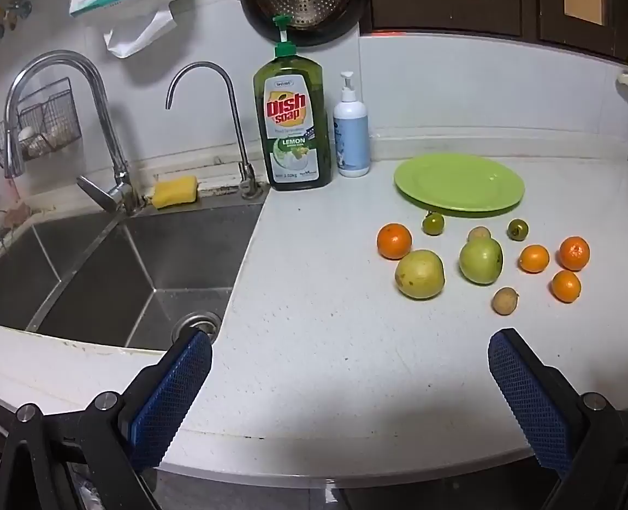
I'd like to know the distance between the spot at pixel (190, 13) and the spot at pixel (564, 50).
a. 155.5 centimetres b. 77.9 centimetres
b
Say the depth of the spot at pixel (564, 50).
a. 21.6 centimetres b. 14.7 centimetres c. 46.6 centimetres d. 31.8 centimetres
c
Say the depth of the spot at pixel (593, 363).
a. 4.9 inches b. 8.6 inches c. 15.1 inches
b
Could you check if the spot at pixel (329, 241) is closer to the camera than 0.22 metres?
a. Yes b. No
b
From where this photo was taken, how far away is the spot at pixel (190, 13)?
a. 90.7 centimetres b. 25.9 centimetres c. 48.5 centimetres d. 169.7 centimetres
c
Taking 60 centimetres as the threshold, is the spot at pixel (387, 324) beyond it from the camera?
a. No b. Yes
a
